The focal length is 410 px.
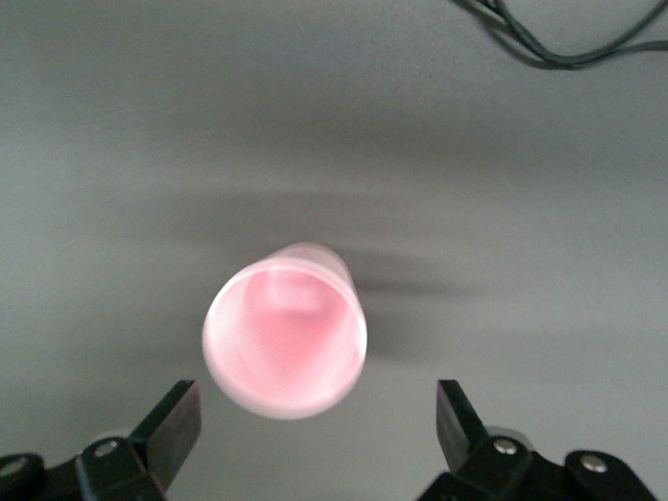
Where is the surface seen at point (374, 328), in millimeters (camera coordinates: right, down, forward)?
(26, 52, 278)

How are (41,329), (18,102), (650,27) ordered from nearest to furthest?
(650,27), (18,102), (41,329)

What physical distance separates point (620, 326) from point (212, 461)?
0.309m

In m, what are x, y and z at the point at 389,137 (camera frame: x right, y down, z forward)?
(0.033, -0.071, 0.250)

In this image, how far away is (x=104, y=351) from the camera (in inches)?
11.44

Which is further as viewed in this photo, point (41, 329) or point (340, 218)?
point (41, 329)

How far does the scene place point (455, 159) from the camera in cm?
25.1

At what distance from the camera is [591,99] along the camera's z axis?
0.240 m

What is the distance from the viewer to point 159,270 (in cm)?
27.6

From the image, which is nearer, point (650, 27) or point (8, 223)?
point (650, 27)

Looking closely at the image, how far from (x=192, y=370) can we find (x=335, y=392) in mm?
135

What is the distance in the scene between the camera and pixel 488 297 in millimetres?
269

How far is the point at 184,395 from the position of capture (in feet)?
0.455

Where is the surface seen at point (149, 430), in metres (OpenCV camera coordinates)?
(-0.055, 0.052, 0.118)

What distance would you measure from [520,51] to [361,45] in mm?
94

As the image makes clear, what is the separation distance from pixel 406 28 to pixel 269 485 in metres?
0.334

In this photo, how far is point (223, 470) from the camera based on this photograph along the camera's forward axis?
30.8 cm

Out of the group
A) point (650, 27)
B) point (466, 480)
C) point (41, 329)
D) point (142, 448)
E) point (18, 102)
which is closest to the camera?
point (466, 480)

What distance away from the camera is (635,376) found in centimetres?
27.6

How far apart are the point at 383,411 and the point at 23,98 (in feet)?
1.044

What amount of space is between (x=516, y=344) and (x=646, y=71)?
18.4 cm

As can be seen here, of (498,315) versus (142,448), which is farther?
(498,315)

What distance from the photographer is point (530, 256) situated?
0.261 meters
